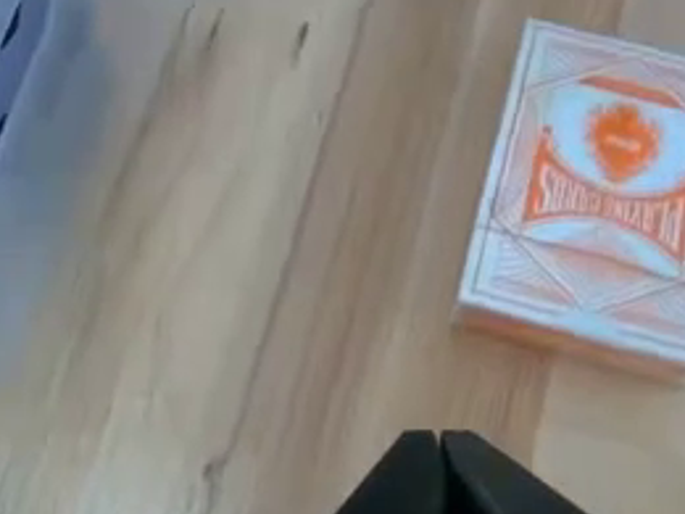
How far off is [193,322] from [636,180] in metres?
0.12

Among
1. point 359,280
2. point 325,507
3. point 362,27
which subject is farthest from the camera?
point 362,27

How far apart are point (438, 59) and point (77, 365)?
14.0 cm

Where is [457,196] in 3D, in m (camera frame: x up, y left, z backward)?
(0.017, -0.033, -0.248)

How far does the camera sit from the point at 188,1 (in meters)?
0.27

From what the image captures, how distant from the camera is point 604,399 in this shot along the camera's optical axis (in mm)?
225

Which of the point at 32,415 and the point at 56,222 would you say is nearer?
the point at 32,415

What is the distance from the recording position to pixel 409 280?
0.24m

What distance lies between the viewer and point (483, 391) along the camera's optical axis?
0.23 meters

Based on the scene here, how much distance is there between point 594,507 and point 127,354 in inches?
5.08

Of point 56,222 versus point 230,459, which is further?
point 56,222

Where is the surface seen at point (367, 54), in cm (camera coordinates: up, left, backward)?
(6.2, -0.8, -26.7)

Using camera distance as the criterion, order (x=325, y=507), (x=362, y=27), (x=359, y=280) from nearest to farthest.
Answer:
(x=325, y=507) < (x=359, y=280) < (x=362, y=27)

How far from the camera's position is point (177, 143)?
255mm

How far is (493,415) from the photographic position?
22.3 cm

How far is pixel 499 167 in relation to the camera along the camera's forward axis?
0.23 metres

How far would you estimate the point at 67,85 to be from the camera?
238 millimetres

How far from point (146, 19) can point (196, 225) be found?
7.2cm

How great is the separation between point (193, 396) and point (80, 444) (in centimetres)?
3.1

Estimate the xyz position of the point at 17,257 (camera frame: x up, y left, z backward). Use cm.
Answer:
(0.0, 8.7, -23.1)

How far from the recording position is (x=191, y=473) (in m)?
0.22

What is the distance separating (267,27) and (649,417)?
0.16 meters

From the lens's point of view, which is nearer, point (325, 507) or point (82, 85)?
point (325, 507)
